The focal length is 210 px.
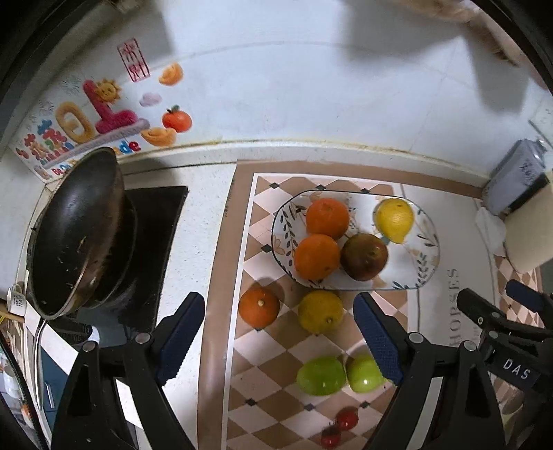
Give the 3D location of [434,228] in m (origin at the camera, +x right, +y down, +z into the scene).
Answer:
(0.266, -0.011, 0.294)

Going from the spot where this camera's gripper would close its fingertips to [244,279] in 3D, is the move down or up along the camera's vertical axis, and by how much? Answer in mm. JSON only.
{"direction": "down", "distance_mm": 32}

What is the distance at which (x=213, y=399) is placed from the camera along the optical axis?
238mm

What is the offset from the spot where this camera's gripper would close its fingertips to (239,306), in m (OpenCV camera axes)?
(-0.051, 0.057, 0.128)

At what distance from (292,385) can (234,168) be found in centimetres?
39.3

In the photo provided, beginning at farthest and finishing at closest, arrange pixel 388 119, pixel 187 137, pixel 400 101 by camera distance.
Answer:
pixel 187 137
pixel 388 119
pixel 400 101

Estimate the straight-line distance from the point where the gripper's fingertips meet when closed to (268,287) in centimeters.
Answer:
18.2

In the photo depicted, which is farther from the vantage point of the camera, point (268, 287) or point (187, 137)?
point (187, 137)

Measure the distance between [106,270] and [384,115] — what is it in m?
0.494

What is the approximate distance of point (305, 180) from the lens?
0.379 meters

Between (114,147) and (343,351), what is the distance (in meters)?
0.616

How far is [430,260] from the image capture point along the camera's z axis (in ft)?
0.923

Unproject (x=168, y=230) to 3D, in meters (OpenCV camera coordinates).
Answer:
(-0.202, -0.009, 0.352)

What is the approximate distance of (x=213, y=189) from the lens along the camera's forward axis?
385 millimetres

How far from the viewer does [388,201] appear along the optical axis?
0.289 metres

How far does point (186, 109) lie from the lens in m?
0.297

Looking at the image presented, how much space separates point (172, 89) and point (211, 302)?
0.350 metres

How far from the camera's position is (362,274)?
0.259 m

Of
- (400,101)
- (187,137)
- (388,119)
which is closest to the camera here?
(400,101)

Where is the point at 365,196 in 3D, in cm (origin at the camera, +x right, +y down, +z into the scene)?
(14.4, -6.4, 33.0)

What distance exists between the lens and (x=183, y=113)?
305 mm

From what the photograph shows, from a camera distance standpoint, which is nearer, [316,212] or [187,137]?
[316,212]

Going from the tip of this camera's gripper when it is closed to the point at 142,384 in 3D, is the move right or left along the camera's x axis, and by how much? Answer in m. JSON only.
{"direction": "left", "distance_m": 0.043}

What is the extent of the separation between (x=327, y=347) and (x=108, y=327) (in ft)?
1.302

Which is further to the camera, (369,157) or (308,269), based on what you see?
(369,157)

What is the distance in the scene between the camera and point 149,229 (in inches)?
14.01

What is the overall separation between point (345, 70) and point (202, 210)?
333mm
